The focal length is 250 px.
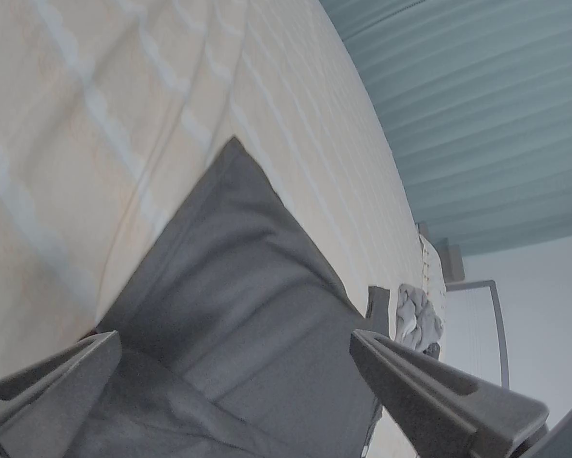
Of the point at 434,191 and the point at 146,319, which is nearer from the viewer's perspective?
the point at 146,319

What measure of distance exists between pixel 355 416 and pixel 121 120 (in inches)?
19.84

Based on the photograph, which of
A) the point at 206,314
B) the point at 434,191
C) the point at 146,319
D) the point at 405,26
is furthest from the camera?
the point at 434,191

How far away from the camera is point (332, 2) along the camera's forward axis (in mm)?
1126

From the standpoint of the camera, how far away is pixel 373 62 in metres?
1.29

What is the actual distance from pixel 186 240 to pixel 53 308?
0.10m

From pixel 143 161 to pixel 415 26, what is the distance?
1.65m

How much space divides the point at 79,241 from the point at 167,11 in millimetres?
239

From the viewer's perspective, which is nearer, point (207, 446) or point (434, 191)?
point (207, 446)

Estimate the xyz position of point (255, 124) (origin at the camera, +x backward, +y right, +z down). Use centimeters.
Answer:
(-27.4, -3.3, -12.0)

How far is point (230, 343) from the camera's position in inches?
7.07

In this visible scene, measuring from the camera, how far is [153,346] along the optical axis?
0.13 meters

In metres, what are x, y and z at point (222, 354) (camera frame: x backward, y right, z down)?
(-0.172, -0.044, 0.094)

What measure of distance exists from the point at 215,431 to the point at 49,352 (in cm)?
12.8

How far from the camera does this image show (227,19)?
0.862ft

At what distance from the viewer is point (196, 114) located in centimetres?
19.4

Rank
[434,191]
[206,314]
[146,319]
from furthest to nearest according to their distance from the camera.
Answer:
[434,191] → [206,314] → [146,319]

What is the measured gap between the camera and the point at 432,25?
1.06 meters

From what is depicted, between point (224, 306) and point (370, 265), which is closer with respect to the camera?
point (224, 306)

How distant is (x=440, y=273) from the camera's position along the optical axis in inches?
52.42

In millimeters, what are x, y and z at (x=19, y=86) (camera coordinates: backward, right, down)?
(-79, -151, -84)

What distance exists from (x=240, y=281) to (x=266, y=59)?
32.7cm

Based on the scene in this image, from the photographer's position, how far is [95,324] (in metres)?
0.11
